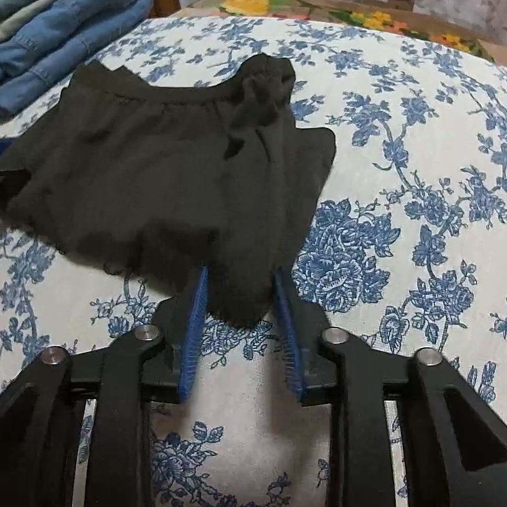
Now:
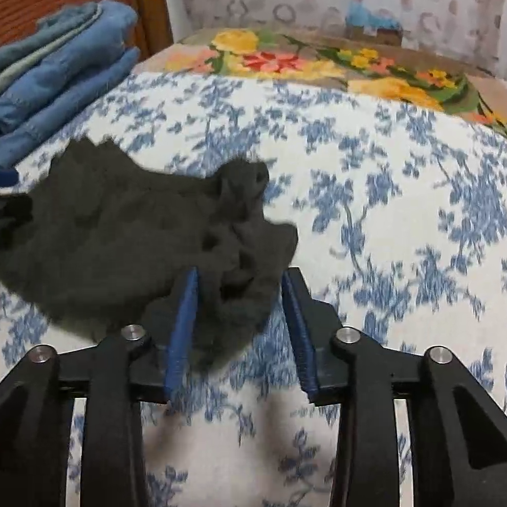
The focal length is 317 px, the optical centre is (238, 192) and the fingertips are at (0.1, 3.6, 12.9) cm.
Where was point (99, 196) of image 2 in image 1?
[115, 115]
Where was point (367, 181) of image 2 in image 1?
[402, 103]
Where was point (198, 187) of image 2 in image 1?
[219, 95]
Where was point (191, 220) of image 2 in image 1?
[211, 128]
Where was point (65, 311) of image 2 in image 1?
[73, 237]
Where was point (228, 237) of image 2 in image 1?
[253, 142]
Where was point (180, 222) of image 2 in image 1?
[199, 132]
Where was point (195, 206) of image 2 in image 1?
[215, 113]
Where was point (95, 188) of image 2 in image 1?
[107, 109]
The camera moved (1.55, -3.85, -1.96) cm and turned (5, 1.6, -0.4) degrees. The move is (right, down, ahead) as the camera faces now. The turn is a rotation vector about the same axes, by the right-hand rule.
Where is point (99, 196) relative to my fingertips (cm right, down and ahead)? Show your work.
Same point in image 1: (115, 115)
Lens distortion: too large to triangulate
Depth: about 21.8 cm
Right of the camera: about -10.3 cm
Down from the camera: about 0.3 cm
Offset = (right, down, depth) - fingertips = (-10.3, 0.3, 21.8) - (0.1, 3.6, 12.9) = (-10.4, -3.3, 8.9) cm
Between the fingers? no
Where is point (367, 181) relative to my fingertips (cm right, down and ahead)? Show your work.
Same point in image 1: (402, 103)
Lens distortion: too large to triangulate
Depth: about 23.5 cm
Right of the camera: about 10.1 cm
Down from the camera: about -0.8 cm
Offset = (right, down, depth) - fingertips = (10.1, -0.8, 23.5) - (0.1, 3.6, 12.9) = (10.0, -4.4, 10.6) cm
Between the fingers? no
